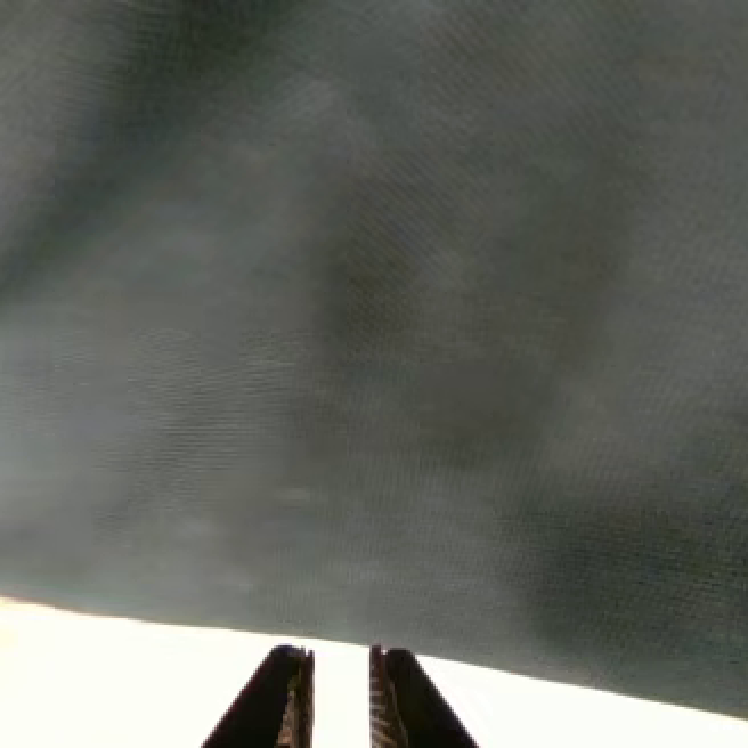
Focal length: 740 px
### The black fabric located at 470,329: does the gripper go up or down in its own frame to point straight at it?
Up.

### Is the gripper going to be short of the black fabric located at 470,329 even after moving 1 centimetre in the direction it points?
Yes.

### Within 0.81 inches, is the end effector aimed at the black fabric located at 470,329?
No.

